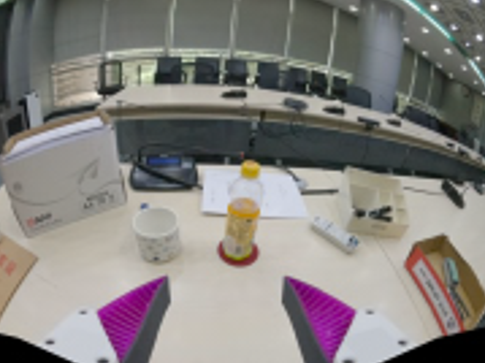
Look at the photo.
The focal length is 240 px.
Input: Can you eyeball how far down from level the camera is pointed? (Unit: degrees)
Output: around 31°
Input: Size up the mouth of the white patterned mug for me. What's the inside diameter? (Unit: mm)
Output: around 85mm
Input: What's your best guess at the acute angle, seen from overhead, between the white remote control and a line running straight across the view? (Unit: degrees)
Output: around 46°
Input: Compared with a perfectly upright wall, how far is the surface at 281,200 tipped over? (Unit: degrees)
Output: around 88°
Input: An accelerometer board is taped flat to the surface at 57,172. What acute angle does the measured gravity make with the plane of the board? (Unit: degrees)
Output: around 0°
